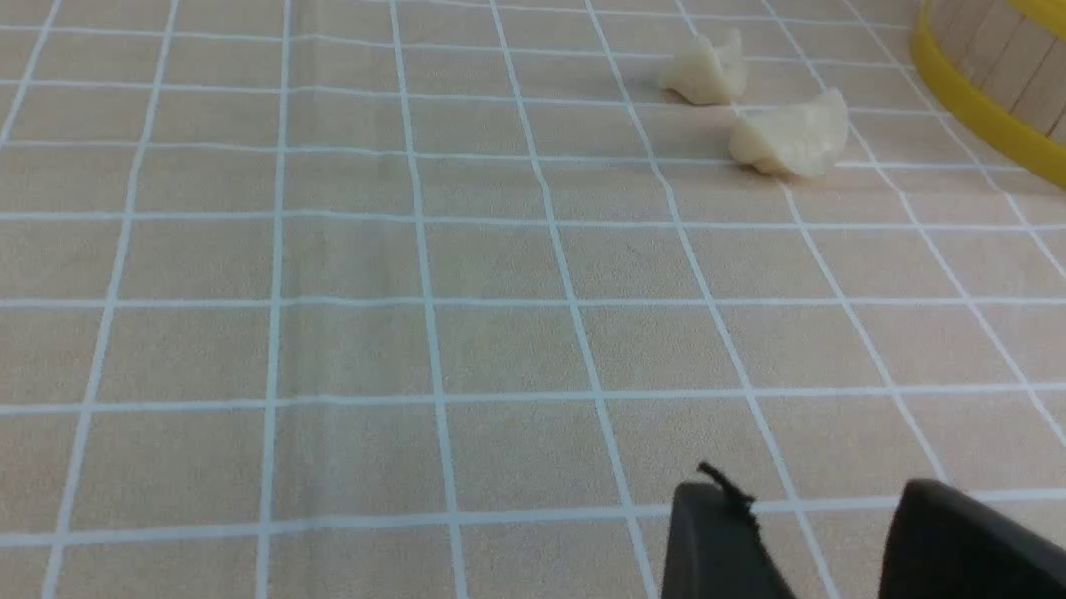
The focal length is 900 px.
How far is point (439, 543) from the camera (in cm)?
22.9
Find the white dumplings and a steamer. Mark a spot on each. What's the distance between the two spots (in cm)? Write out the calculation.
White dumplings: at (704, 70), depth ≈ 38.9 cm
Steamer: at (1008, 60), depth ≈ 38.0 cm
Gap in the image plane ≈ 12.4 cm
Depth gap = 38.9 - 38.0 = 0.9 cm
Total distance = √(gap in the image plane² + depth gap²) = √(12.4² + 0.9²) = 12.4 cm
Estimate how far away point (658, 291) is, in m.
0.305
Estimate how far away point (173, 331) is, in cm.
26.8
